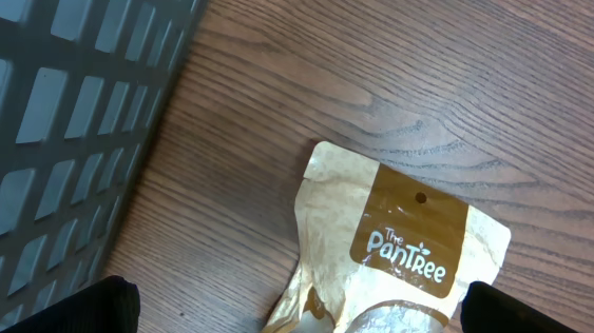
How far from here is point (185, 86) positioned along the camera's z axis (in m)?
0.251

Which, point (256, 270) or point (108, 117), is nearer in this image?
point (108, 117)

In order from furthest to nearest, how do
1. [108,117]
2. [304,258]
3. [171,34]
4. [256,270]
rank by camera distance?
[256,270] → [304,258] → [171,34] → [108,117]

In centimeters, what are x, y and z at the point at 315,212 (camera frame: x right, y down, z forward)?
(1.2, 2.9, 21.7)

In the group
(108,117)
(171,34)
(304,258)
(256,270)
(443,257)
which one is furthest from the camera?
(256,270)

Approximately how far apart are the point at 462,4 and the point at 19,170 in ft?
0.855

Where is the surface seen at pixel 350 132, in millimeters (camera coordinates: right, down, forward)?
(38, -24, 246)

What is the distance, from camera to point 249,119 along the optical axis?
0.250 meters

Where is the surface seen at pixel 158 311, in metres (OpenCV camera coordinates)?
(-0.112, 0.118, 0.273)

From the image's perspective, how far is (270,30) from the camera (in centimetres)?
24.2

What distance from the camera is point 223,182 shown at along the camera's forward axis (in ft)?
0.841

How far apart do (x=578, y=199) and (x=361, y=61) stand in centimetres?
18.3

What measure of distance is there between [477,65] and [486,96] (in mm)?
22

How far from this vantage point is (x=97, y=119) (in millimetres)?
147

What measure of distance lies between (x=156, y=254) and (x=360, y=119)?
0.187 metres

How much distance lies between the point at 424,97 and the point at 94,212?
22.1cm

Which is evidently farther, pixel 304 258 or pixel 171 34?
pixel 304 258

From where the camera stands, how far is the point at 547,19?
229mm

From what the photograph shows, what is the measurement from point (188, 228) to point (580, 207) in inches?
11.31

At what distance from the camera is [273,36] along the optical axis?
243mm

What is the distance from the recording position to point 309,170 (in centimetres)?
22.6

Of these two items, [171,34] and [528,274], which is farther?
[528,274]

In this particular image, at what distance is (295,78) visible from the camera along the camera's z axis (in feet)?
0.803
